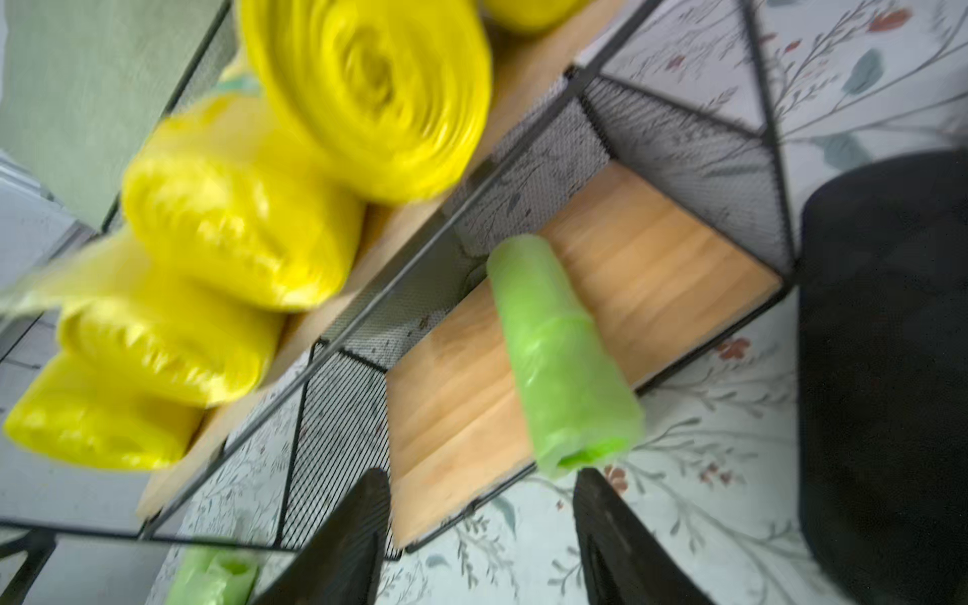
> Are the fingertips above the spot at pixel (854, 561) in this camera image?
yes
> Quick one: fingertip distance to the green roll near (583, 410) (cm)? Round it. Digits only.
7
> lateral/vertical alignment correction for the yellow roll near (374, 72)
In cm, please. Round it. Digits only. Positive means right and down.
-2, -10
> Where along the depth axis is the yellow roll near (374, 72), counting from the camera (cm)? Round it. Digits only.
7
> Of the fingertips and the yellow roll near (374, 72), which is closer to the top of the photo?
the yellow roll near (374, 72)
